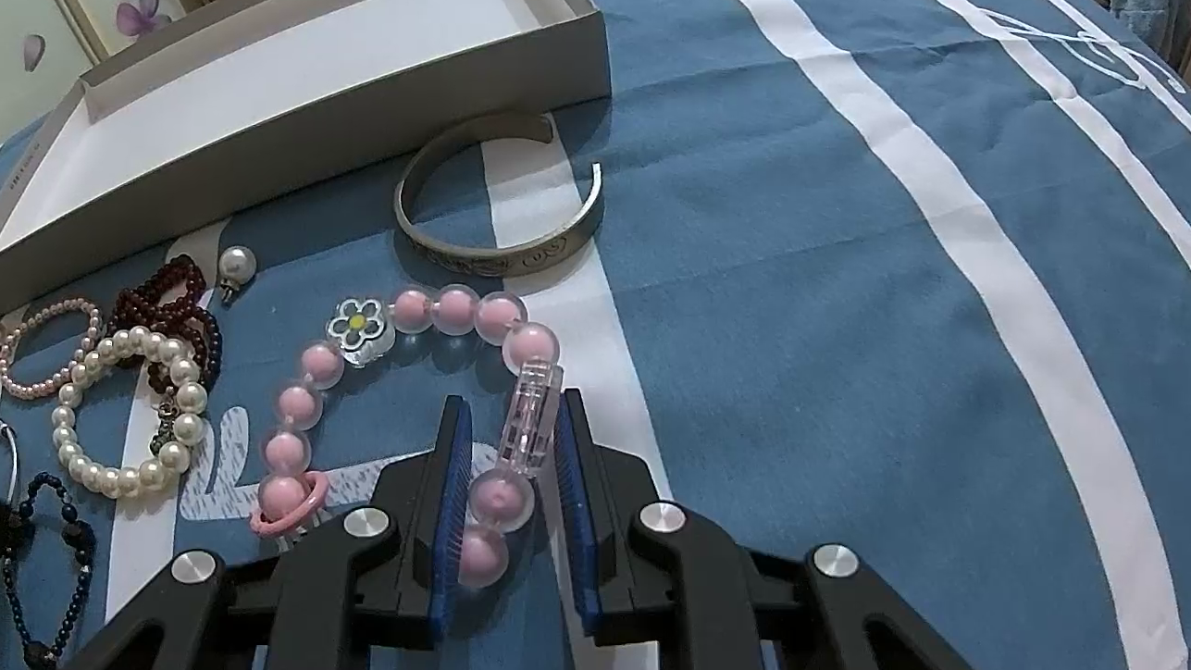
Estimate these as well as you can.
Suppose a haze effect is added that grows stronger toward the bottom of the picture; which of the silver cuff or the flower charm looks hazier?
The flower charm.
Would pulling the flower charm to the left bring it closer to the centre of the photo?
No.
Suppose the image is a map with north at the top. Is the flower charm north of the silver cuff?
No.
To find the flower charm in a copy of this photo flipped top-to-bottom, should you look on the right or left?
Left.
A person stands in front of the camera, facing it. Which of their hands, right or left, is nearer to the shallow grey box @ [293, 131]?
Right.
